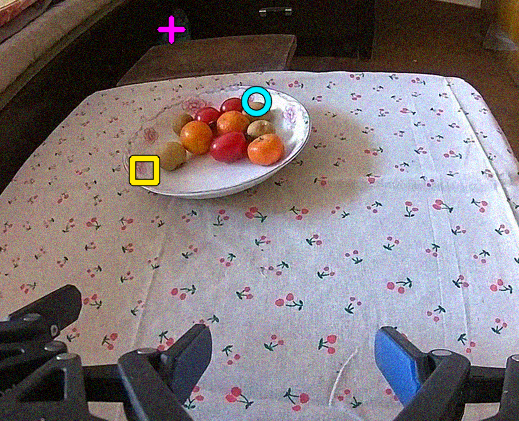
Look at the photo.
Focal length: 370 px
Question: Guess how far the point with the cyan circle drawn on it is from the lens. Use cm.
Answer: 39.1 cm

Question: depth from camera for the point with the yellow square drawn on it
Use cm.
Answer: 35.3 cm

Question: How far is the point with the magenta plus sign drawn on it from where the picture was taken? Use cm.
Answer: 93.0 cm

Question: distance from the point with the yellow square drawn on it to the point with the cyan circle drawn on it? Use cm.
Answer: 14.0 cm

